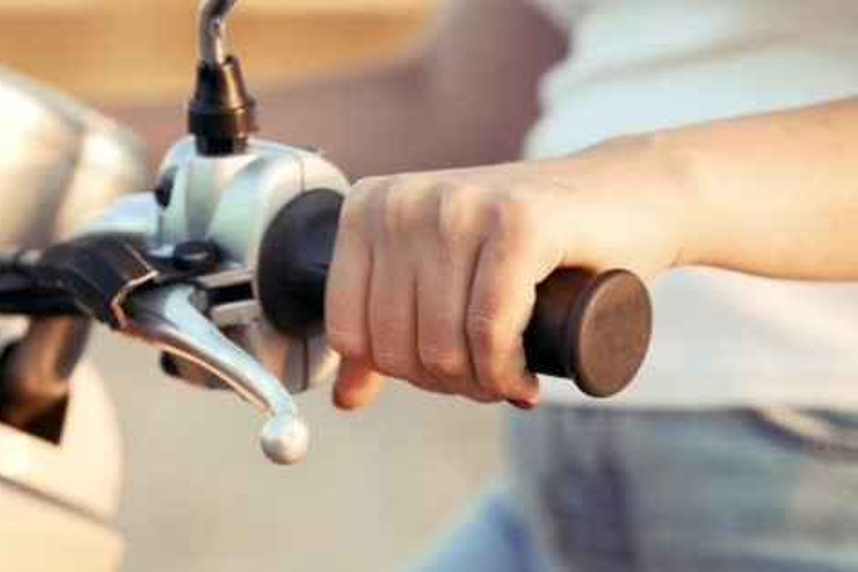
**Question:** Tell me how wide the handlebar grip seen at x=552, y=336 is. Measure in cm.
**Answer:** 3.0 cm

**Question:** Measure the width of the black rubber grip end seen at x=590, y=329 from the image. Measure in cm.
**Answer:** 4.0 cm

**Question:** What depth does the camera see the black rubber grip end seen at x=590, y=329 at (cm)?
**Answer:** 64.9 cm

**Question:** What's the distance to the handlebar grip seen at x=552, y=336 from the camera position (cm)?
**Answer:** 65.4 cm

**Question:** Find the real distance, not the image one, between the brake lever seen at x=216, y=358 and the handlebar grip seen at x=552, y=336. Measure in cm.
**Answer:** 10.1 cm

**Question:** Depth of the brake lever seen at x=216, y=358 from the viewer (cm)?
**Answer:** 66.6 cm

